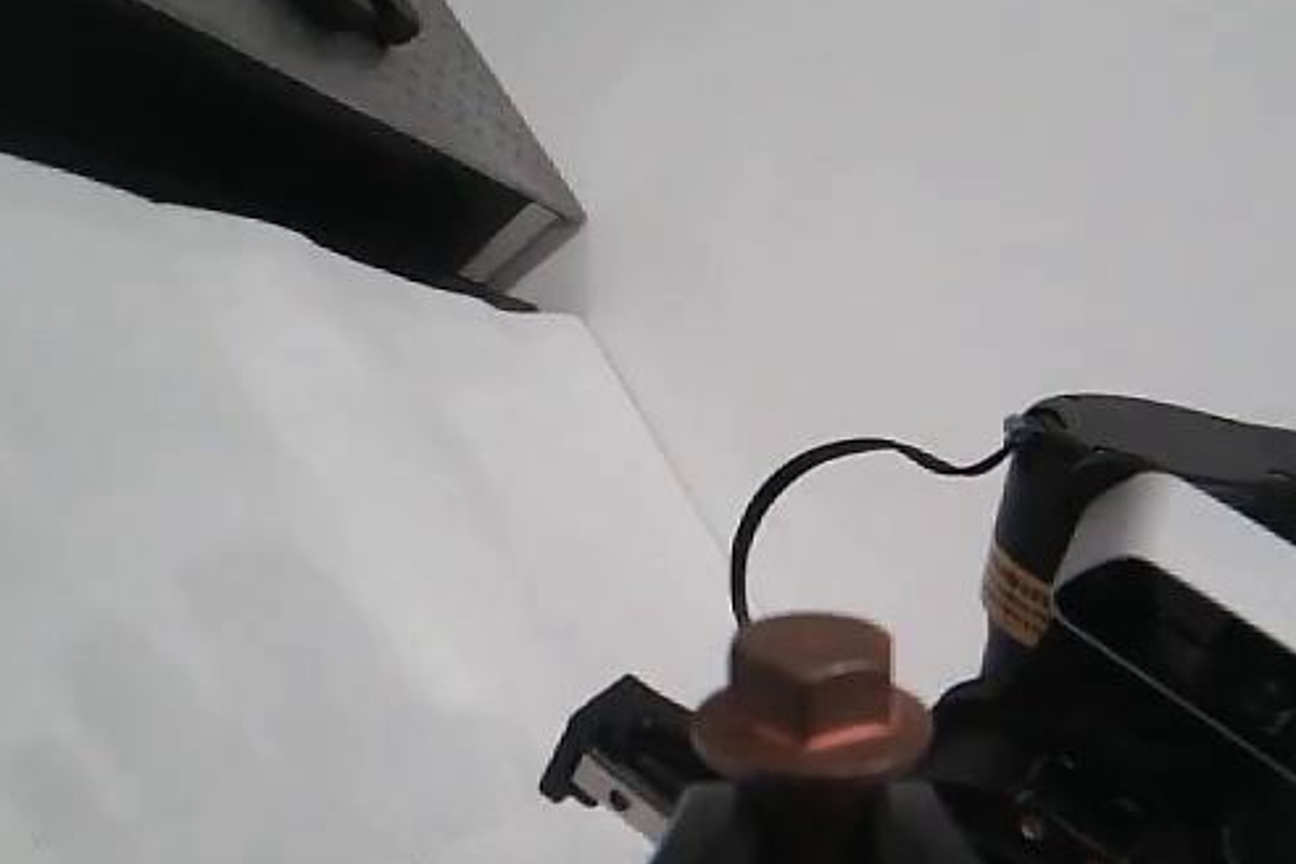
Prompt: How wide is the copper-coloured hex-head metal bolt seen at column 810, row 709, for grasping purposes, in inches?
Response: The width across the copper-coloured hex-head metal bolt seen at column 810, row 709 works out to 0.6 inches.

